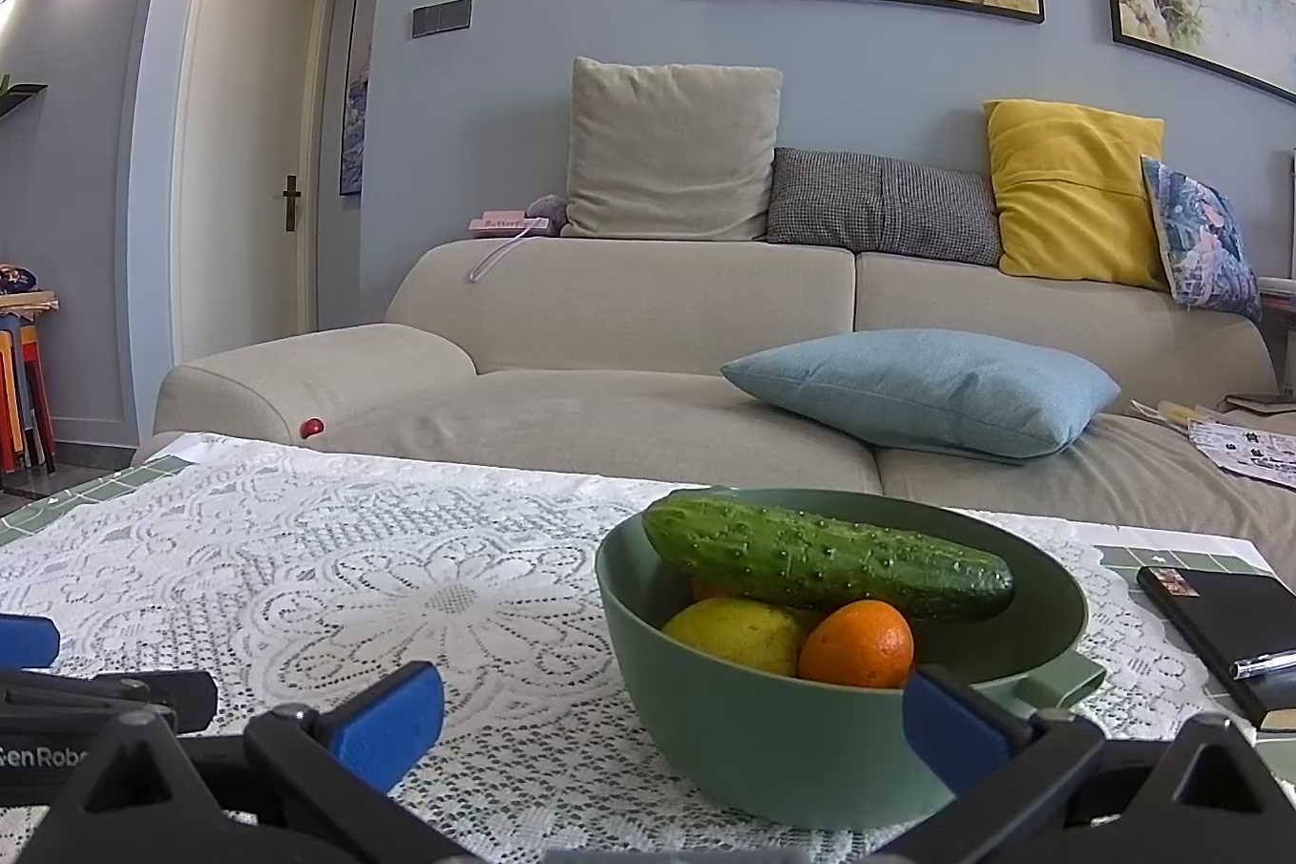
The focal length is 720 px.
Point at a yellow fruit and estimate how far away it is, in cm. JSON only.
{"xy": [735, 635], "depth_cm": 27.0}
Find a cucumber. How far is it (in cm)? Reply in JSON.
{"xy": [825, 558], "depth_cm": 27.4}
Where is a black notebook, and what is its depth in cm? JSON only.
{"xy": [1269, 644], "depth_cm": 32.7}
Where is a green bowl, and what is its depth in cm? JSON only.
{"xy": [783, 754], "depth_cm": 20.5}
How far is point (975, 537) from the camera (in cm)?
32.7
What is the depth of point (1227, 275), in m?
1.120
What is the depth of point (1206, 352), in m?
1.166
